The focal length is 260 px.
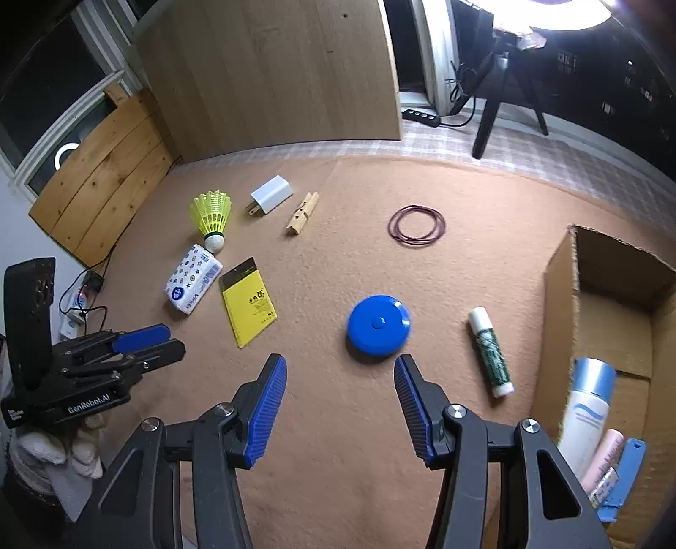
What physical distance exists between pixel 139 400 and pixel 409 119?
1.924 feet

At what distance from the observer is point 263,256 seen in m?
0.29

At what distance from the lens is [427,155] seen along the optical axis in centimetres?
30.2

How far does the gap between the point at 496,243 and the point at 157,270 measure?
46.5 cm

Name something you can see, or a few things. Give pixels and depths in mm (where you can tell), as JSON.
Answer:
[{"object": "pink tube", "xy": [602, 458]}, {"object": "blue clip", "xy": [625, 469]}, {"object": "lip balm stick", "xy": [490, 351], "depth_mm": 165}, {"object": "cardboard box", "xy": [562, 275], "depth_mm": 142}, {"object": "blue tape measure", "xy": [378, 323], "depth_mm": 201}, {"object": "white bottle", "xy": [587, 414]}]

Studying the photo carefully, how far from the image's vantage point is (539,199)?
0.732ft

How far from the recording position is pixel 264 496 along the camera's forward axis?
6.59 inches

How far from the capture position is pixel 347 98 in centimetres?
30.3

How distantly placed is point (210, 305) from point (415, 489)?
0.28 meters

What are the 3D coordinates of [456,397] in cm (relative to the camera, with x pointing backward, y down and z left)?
(-17.1, 7.8, -8.8)

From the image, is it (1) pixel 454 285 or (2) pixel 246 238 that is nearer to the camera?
(1) pixel 454 285

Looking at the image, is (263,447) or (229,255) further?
(229,255)

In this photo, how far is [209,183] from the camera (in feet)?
1.40

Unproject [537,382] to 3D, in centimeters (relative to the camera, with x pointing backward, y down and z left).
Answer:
(-15.1, 7.0, -15.5)

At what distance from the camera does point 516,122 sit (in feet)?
0.98

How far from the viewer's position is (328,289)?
24.4cm

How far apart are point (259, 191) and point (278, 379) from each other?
0.922 feet

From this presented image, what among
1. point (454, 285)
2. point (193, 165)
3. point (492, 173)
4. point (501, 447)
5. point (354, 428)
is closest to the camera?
point (501, 447)
